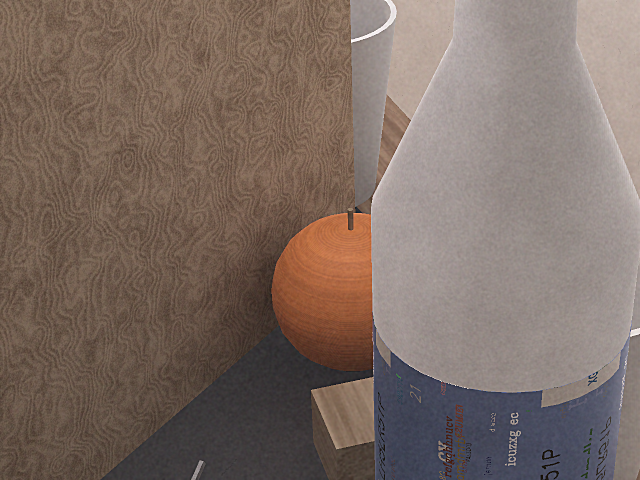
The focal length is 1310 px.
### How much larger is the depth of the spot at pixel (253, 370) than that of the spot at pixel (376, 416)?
204 mm

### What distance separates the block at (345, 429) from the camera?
527 mm

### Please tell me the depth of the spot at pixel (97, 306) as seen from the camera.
514 mm

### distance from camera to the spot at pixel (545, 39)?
325 mm

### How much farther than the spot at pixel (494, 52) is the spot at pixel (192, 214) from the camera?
222 mm

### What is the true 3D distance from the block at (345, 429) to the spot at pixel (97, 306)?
111 mm

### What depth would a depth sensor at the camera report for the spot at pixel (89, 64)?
470 mm

